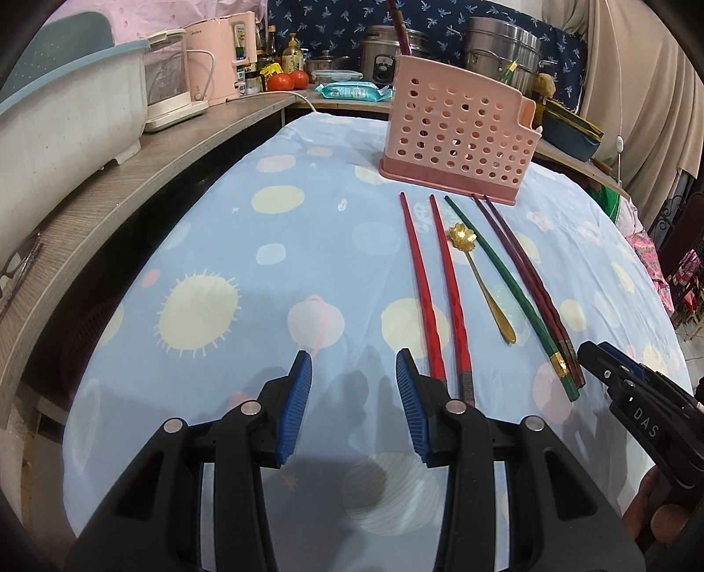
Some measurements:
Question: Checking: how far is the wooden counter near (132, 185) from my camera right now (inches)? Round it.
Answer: 8 in

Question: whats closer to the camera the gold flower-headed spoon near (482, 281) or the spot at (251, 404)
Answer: the spot at (251, 404)

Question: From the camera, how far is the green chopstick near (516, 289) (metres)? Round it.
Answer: 0.19 m

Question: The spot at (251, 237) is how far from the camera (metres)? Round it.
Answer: 0.21 m

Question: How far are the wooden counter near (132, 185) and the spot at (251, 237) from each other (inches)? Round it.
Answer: 6 in

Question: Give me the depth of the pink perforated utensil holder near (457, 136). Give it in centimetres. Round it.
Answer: 25 cm

